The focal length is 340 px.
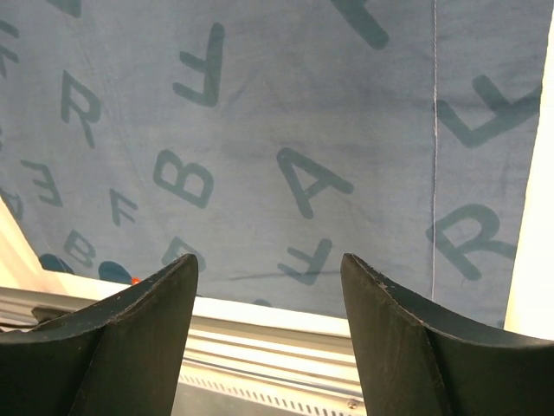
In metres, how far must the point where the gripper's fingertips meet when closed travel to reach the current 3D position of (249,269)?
0.189

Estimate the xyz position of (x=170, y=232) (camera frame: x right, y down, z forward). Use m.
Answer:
(-0.110, 0.022, 0.348)

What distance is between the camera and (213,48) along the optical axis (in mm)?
229

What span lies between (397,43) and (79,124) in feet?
0.931

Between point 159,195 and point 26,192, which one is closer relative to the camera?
point 159,195

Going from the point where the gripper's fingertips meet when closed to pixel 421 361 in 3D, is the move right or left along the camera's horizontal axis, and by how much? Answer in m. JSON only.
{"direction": "right", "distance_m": 0.034}

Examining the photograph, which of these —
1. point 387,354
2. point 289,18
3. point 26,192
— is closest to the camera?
point 387,354

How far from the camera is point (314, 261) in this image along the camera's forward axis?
0.296 metres

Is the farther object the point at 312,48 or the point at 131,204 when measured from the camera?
the point at 131,204

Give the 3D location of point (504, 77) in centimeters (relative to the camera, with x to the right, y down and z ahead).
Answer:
(12.0, -7.0, 17.7)

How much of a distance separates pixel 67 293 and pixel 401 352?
587 millimetres

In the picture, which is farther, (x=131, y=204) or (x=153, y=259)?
(x=153, y=259)

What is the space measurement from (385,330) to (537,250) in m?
0.188

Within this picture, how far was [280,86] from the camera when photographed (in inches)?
8.86

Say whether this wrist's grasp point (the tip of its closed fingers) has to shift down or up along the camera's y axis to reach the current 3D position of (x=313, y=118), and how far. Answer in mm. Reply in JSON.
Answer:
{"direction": "up", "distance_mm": 82}

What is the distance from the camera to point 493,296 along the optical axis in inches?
9.69

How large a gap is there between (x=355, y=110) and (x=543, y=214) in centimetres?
13.1

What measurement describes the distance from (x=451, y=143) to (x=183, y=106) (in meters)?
0.191

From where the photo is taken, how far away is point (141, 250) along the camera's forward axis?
38.5cm

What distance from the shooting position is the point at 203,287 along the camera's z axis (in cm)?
37.7

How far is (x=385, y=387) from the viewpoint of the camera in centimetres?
9.1

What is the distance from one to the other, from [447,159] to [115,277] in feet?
1.349

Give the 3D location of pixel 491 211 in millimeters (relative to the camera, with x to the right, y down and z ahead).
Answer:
(138, 1, 216)

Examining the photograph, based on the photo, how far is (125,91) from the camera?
0.902 feet

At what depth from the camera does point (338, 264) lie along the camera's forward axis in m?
0.288

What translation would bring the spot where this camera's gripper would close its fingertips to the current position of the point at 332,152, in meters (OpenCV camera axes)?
(0.043, -0.061, 0.087)

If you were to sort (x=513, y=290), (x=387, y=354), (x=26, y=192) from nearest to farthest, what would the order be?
(x=387, y=354) → (x=513, y=290) → (x=26, y=192)
